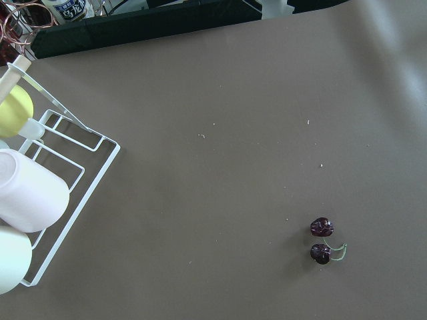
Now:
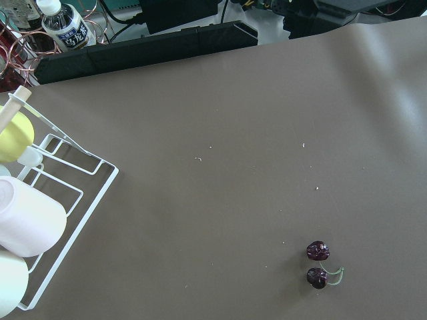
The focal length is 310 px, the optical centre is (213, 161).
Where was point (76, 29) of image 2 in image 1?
[74, 0]
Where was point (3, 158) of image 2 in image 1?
[2, 133]
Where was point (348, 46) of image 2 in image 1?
[355, 21]
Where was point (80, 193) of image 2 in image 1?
[81, 170]
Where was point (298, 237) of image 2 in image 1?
[302, 214]
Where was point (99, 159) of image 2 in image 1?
[100, 136]
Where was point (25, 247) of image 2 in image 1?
[27, 222]
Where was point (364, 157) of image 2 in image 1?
[369, 135]
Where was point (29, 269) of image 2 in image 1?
[32, 245]
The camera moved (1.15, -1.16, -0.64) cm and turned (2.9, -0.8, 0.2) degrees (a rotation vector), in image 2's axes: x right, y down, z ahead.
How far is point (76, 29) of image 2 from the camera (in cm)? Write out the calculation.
Match in image 1: (74, 0)
Lens distortion: small
With the camera's turn undone = (74, 0) rotated by (-2.9, 0.8, -0.2) degrees = (82, 21)
Shift in y = 21 - 29 = -8 px, too small to triangulate
Depth by eye ~ 50.0 cm
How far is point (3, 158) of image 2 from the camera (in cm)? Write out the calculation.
Match in image 1: (2, 133)
Lens distortion: small
With the camera's turn undone = (2, 133) rotated by (-2.9, 0.8, -0.2) degrees = (9, 150)
Shift in y = 150 - 158 = -8 px, too small to triangulate
Depth by eye ~ 39.5 cm
